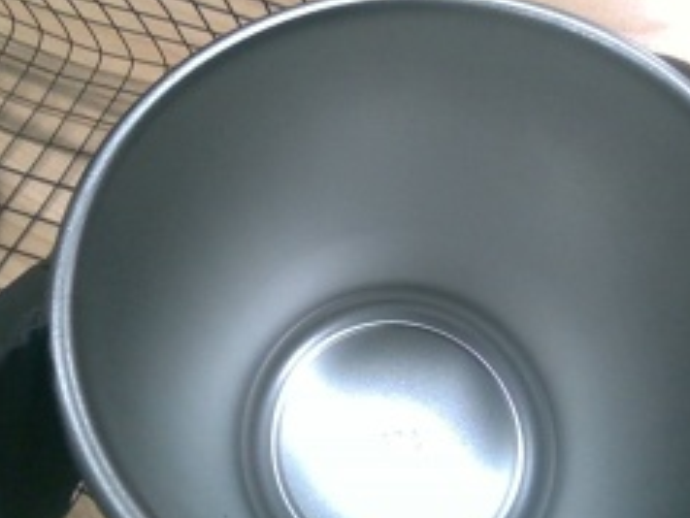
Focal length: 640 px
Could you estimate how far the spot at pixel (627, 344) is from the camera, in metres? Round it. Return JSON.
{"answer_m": 0.09}
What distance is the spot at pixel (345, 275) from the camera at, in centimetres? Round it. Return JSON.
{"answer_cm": 11}
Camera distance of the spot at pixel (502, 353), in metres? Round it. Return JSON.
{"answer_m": 0.11}
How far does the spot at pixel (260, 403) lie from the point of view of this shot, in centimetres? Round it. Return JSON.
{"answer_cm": 11}
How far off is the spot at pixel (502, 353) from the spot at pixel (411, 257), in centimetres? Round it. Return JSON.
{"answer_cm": 2}
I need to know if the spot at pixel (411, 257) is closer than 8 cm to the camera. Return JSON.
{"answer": false}
